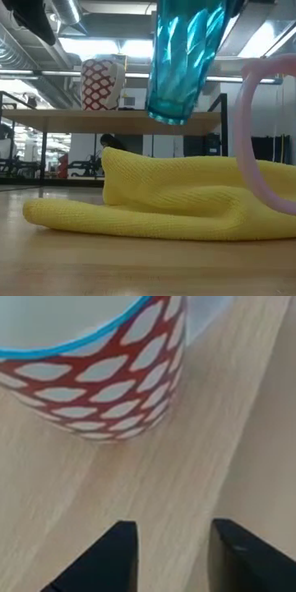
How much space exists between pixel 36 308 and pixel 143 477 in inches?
3.71

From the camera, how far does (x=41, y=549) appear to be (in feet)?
0.780

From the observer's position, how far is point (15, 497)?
0.247 meters

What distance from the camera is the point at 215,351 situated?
0.259 meters

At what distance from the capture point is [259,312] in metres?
0.263

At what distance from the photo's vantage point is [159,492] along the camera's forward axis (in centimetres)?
23.9

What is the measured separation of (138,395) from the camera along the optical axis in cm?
19.5

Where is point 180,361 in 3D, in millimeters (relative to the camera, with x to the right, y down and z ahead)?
(13, -33, 210)

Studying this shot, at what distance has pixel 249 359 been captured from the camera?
255 millimetres

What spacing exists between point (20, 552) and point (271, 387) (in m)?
0.249

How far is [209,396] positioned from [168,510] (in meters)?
0.058

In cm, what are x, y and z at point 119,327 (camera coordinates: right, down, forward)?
(-0.8, -3.3, 14.9)

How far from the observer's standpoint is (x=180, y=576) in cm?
22.6

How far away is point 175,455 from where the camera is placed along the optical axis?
0.801ft

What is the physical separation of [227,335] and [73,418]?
0.337 feet

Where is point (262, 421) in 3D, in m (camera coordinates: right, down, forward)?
(0.087, -0.017, 0.402)
